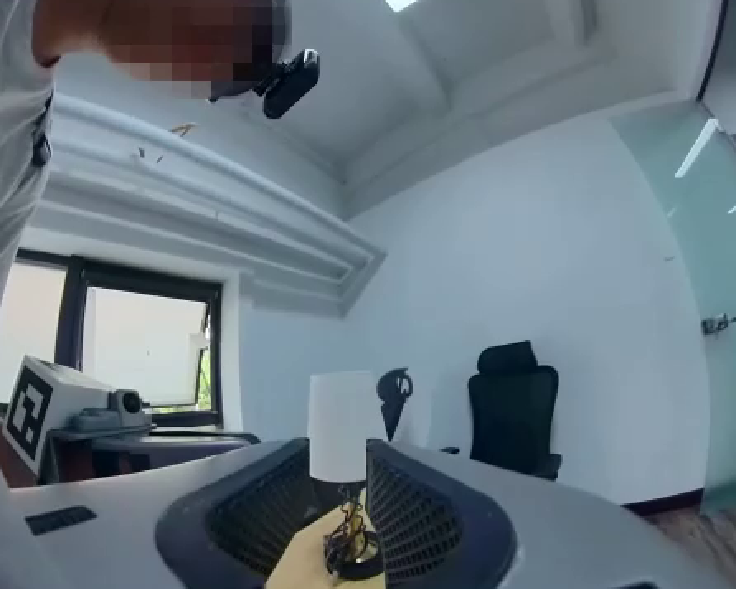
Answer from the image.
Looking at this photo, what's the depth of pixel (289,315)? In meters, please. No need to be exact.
1.69 m
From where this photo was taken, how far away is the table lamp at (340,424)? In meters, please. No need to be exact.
0.36 m
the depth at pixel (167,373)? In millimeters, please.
1288 mm
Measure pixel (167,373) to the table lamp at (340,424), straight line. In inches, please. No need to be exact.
63 in
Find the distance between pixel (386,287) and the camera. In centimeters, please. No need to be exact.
195 cm
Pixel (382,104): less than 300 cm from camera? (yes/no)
Yes
